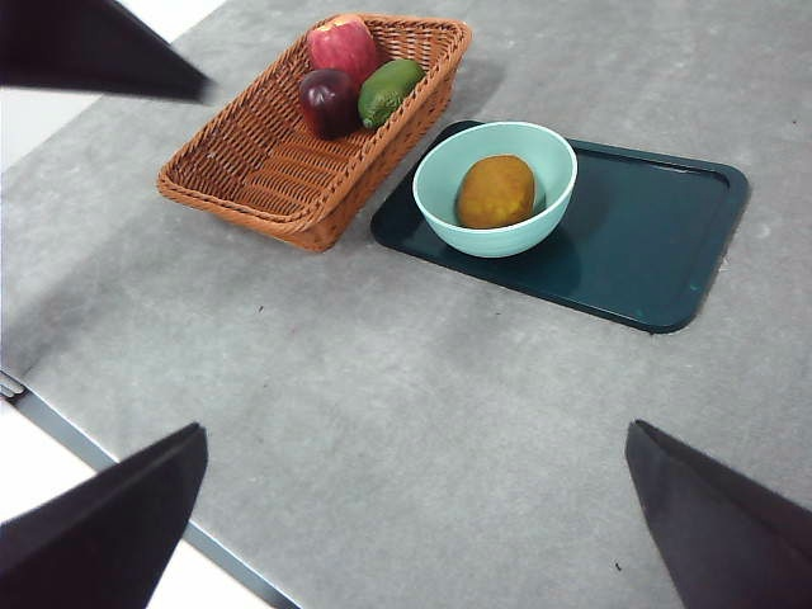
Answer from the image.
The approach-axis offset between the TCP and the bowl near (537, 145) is 0.35 meters.
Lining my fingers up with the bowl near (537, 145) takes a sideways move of 0.09 meters to the right.
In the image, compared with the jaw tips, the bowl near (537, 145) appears higher.
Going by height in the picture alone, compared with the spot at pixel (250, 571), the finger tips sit higher.
